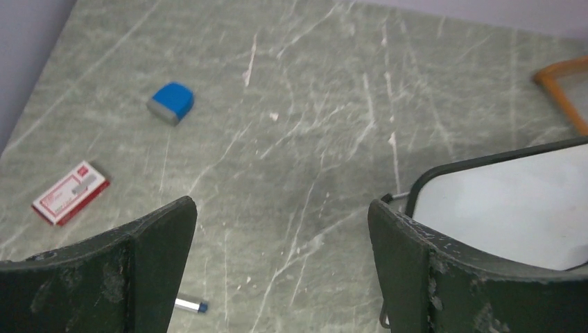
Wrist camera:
How far from the flat red-and-white box near (70, 193) is pixel (202, 128)?
17.0 centimetres
From the camera, how far is pixel (312, 190)?
39.6 centimetres
From where the camera sits, does the flat red-and-white box near (70, 193) lie nearer than the blue block eraser near (170, 102)? Reply YES or NO.
YES
I'd like to know the distance between pixel (358, 32) and the blue block eraser near (170, 102).
33.7 centimetres
Is it the case that pixel (202, 128) lies farther from the camera than pixel (358, 32)? Reply YES or NO.
NO
is pixel (163, 315) more distant from the lens than pixel (355, 93)
Reply YES or NO.
NO
Pixel (525, 111) or pixel (119, 222), which one's closer?
pixel (119, 222)
